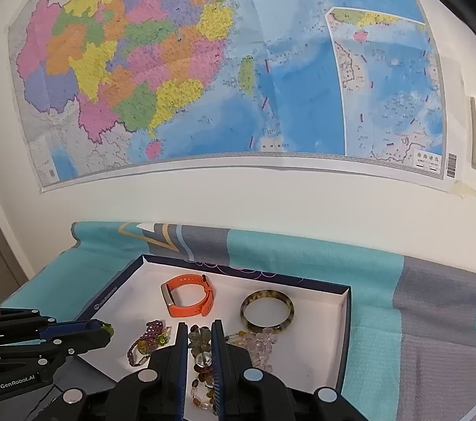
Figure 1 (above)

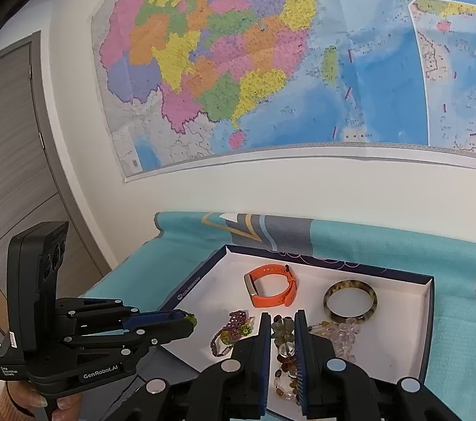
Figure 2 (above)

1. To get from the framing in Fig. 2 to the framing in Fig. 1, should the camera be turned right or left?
right
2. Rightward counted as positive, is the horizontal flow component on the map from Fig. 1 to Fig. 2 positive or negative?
positive
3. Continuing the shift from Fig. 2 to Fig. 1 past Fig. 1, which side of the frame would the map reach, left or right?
left
